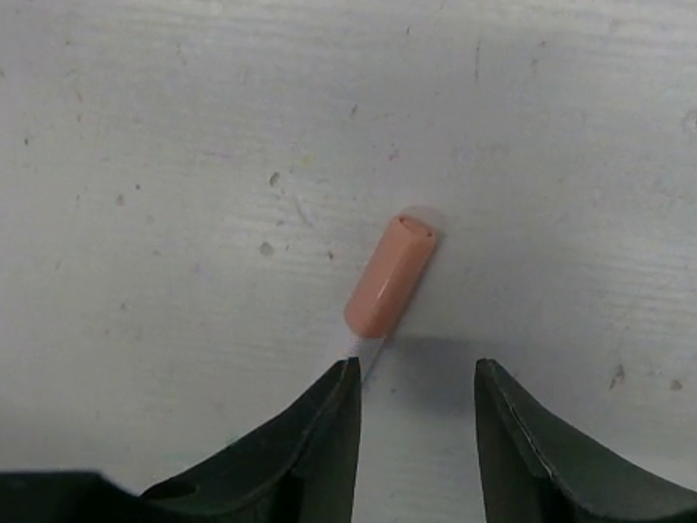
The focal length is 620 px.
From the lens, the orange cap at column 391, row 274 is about 15.5 cm away.
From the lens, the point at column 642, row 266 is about 14.3 cm away.
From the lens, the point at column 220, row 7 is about 15.2 cm away.
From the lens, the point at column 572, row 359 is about 15.4 cm away.
